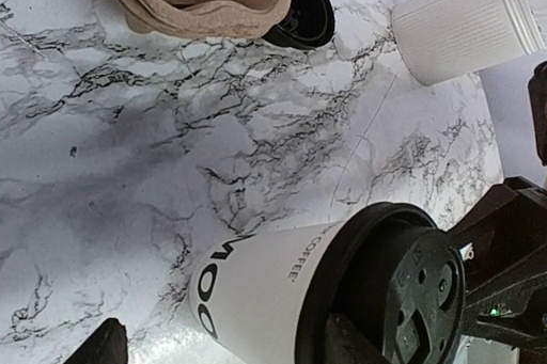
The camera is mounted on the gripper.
[request] Camera view: the black lid located at column 310, row 17 left or right of the gripper?
[reply] Right.
[request] How far ahead of your fingertips is the black lid located at column 310, row 17, counting only the way the gripper faces? Use m.
[reply] 0.220 meters.
